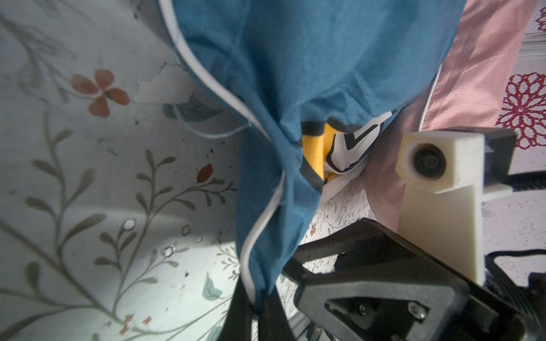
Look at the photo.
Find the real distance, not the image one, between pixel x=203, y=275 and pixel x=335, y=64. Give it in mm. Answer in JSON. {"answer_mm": 120}
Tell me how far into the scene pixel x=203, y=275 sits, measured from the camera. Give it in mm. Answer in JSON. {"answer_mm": 114}
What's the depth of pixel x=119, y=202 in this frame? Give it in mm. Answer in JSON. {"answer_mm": 74}
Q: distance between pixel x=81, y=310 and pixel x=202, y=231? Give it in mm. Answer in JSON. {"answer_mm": 52}
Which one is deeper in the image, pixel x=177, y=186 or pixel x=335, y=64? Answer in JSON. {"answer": "pixel x=177, y=186"}
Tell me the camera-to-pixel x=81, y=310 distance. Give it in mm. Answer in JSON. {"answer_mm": 73}
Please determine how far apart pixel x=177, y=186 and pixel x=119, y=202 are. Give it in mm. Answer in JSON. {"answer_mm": 22}
